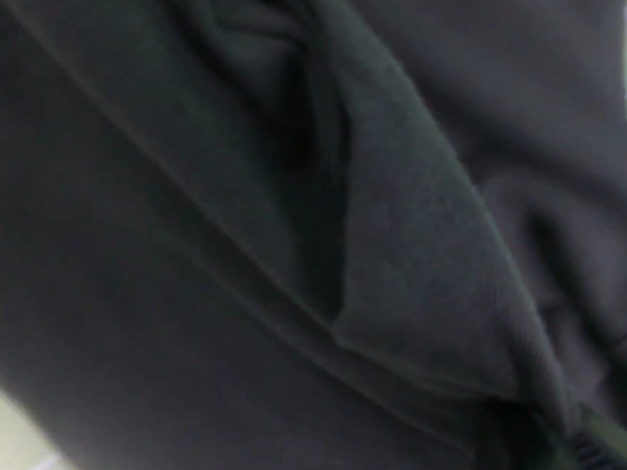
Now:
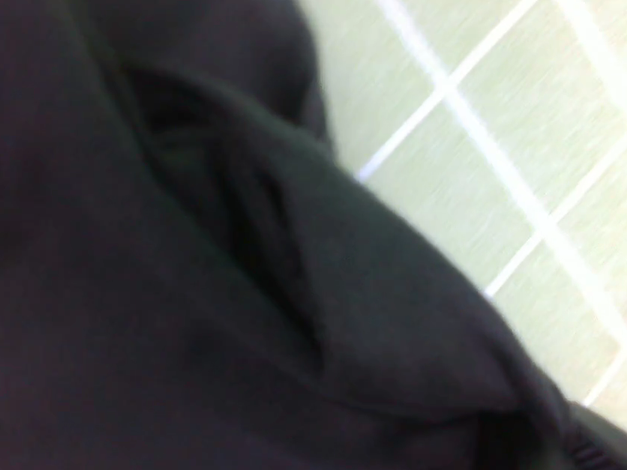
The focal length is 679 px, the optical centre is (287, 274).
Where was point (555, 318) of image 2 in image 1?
out of view
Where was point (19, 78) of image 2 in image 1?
out of view
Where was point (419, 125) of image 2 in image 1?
out of view
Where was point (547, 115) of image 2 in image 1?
out of view
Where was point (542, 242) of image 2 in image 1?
out of view
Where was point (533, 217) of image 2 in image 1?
out of view
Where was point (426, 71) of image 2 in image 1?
out of view
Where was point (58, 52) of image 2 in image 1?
out of view
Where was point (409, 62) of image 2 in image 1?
out of view
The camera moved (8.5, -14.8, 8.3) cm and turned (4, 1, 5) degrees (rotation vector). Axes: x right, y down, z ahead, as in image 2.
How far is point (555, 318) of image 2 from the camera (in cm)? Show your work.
Same point in image 1: out of view, so can't triangulate
Depth by eye ~ 18.8 cm
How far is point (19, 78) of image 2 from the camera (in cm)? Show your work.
Same point in image 1: out of view, so can't triangulate
Depth by eye ~ 13.4 cm
